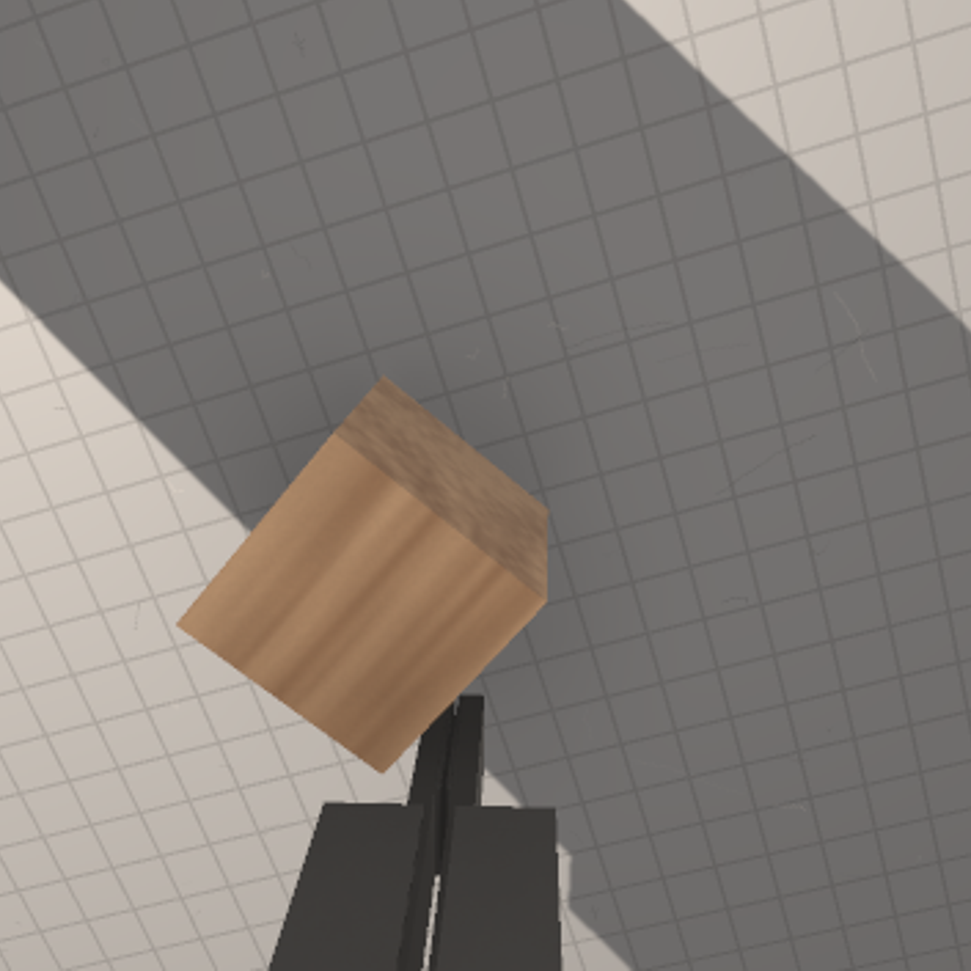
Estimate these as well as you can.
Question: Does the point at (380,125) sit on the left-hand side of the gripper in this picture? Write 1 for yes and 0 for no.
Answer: 1

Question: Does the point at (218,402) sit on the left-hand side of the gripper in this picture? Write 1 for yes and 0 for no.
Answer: 1

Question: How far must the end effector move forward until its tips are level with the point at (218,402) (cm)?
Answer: About 1.6 cm along the axis.

